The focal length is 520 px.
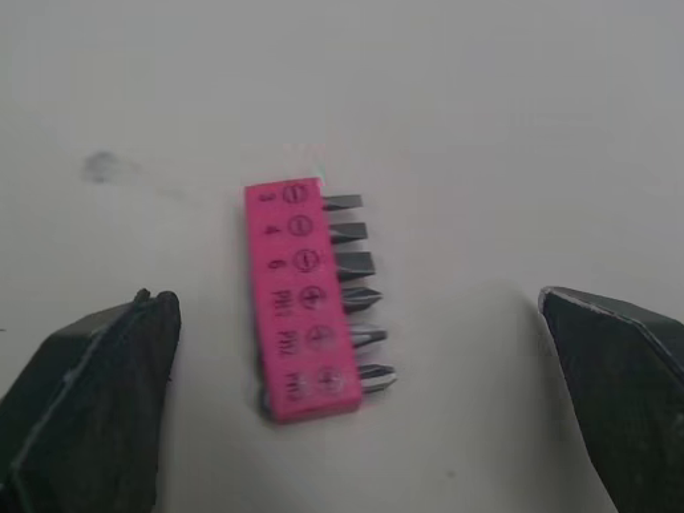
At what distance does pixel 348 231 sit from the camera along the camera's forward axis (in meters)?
0.116

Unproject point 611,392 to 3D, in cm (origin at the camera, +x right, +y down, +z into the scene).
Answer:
(3.9, 2.0, 7.7)

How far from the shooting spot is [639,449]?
0.231 feet

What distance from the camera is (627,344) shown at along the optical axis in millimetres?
73

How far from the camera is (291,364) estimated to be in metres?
0.097

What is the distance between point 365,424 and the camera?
0.339ft

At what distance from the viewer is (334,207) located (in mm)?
121

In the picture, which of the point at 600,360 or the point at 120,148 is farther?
the point at 120,148

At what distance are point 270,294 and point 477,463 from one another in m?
0.051

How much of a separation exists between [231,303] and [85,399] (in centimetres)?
5.3

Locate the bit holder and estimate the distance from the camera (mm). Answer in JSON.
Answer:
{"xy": [299, 302], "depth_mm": 101}

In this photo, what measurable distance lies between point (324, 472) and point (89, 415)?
0.051 meters

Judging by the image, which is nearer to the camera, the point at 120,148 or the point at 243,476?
the point at 243,476

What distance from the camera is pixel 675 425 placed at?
6.4 centimetres

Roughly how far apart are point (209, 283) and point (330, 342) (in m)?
0.033

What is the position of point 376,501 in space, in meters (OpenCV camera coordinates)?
(0.006, 0.045, 0.097)

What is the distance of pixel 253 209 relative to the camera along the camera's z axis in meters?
0.109

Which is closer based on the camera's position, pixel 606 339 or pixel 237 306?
pixel 606 339
